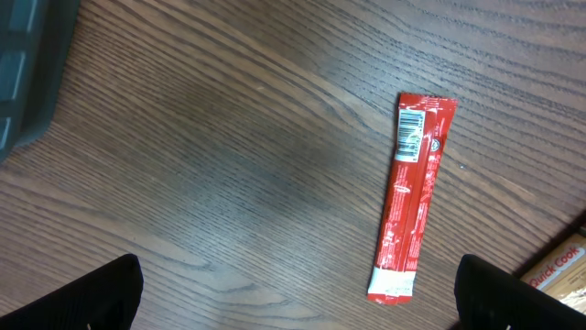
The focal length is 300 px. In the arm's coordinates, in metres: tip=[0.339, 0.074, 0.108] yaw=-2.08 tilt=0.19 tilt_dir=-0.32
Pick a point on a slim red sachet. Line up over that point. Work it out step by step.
Slim red sachet: pixel (426, 111)
Spot straight below the gripper: (299, 169)
Offset right in the picture ≈ 0.080 m
Offset up in the picture ≈ 0.041 m
Picture right, in the arm's axes = (cos(yaw), sin(yaw)) = (cos(-2.08), sin(-2.08)) = (-0.487, -0.873)
Picture up, in the arm's axes = (-sin(yaw), cos(yaw)) = (0.873, -0.487)
Move = offset right × picture right + offset up × picture up = 0.080 × (-0.487, -0.873) + 0.041 × (0.873, -0.487) = (-0.003, -0.090) m
New position = tip + move = (0.339, 0.074) + (-0.003, -0.090) = (0.336, -0.016) m
Length of the move = √((-0.003)² + (-0.090)²) = 0.090 m
Lined up already (within 0.02 m)? 0.090 ≥ 0.02, so no
